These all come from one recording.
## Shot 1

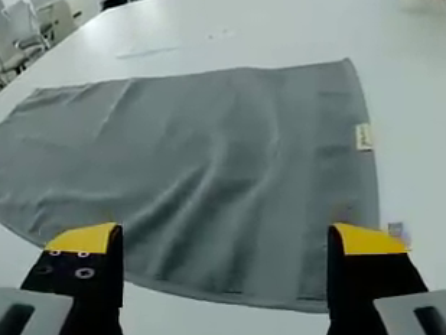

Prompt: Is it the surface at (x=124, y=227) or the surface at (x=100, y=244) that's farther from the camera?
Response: surface at (x=124, y=227)

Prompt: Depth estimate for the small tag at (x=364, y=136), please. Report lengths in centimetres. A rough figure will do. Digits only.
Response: 30

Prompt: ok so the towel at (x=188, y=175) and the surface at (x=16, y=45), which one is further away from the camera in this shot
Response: surface at (x=16, y=45)

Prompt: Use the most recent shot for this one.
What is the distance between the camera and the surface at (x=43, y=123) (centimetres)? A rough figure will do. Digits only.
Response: 50

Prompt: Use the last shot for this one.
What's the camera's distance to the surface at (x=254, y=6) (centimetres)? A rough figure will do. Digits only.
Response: 69

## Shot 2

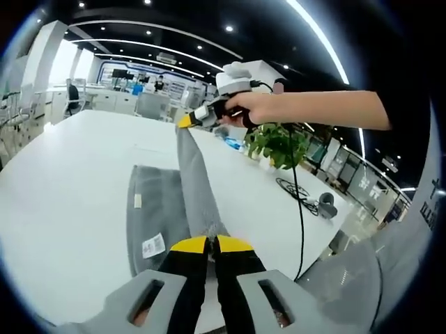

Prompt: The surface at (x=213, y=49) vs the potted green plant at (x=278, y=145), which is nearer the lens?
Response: potted green plant at (x=278, y=145)

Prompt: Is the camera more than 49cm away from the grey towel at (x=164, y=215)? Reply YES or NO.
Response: NO

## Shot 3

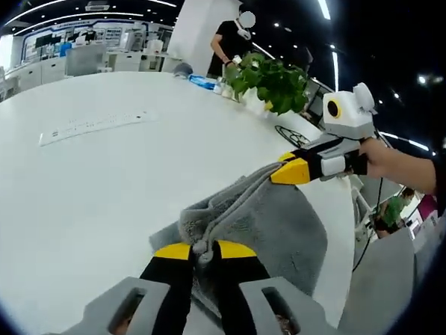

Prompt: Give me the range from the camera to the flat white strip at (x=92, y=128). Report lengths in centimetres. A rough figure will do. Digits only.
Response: 23

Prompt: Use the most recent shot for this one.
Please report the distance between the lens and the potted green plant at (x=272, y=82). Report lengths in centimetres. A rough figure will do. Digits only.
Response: 54

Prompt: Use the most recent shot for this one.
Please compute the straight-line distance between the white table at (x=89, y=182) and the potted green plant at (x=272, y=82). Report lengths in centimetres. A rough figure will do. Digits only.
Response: 64

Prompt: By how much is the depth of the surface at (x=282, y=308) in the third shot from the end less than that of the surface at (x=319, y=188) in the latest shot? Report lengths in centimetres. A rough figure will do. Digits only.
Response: 19

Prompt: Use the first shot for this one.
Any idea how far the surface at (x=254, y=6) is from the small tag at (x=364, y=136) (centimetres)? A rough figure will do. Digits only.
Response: 54

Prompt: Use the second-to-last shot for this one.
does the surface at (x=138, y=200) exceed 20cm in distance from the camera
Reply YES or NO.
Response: YES

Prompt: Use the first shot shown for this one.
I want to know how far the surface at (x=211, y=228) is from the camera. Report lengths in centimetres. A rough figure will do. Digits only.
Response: 27

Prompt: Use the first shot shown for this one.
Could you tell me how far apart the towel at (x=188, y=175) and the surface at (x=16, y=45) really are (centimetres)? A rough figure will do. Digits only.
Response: 333

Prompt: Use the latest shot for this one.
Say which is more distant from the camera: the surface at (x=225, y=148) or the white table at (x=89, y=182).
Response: surface at (x=225, y=148)

